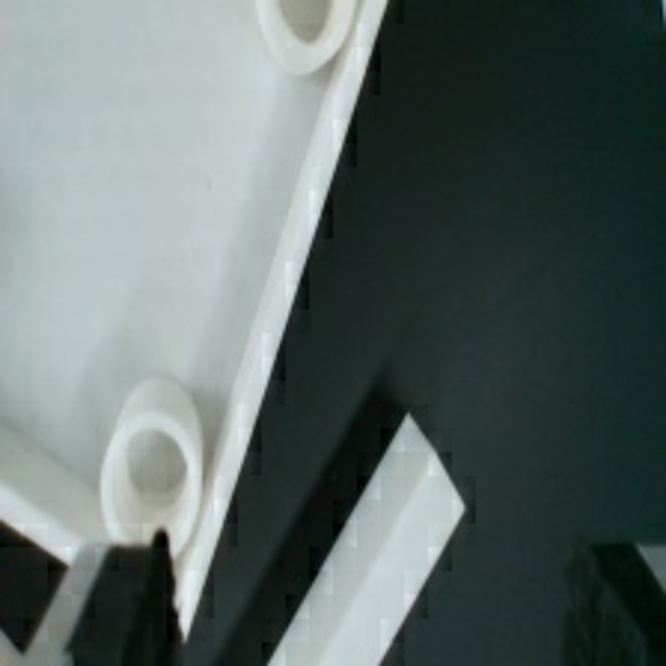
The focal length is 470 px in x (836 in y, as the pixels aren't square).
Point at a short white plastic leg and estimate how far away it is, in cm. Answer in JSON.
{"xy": [159, 429], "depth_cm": 17.0}
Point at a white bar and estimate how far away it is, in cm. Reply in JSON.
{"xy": [411, 509], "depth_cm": 19.4}
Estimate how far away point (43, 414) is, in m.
0.177
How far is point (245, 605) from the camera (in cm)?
20.5
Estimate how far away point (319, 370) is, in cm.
20.1
